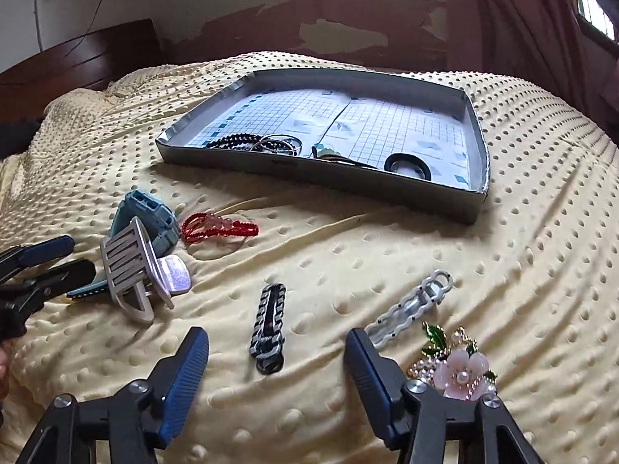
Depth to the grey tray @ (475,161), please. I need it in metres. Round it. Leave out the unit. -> 0.20
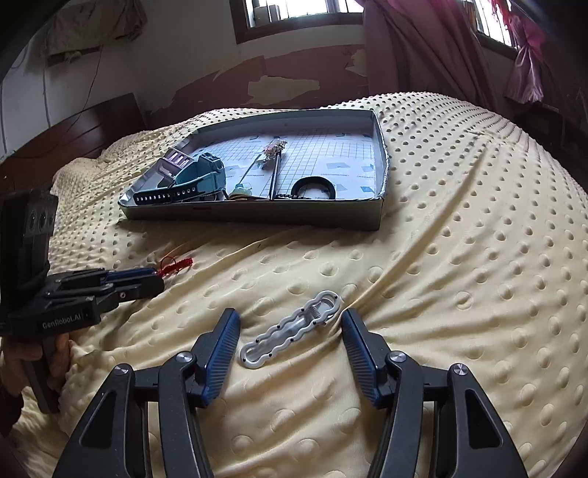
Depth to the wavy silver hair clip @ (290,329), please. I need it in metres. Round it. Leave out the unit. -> 0.11
